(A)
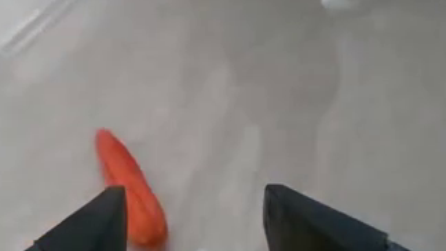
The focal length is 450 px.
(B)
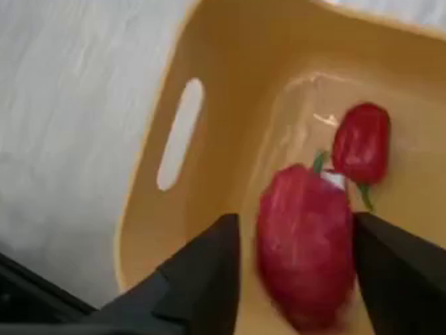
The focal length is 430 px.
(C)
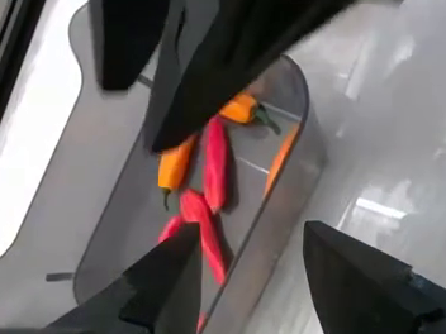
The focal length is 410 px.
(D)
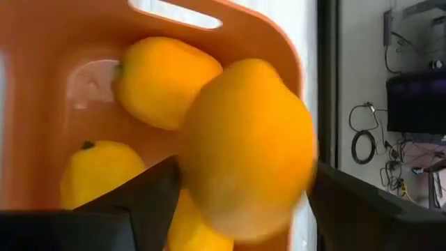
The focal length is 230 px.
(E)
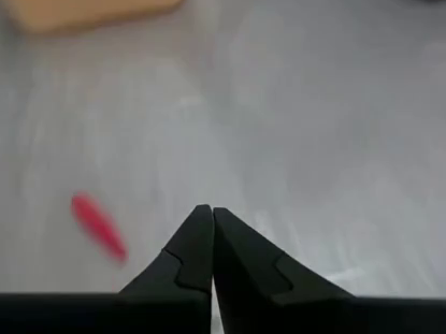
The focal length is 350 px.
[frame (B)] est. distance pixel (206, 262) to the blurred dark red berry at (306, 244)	3.9 cm
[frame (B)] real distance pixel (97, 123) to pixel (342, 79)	15.3 cm
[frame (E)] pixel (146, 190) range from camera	25.2 cm
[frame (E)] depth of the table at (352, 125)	29.3 cm
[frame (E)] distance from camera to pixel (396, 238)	24.7 cm
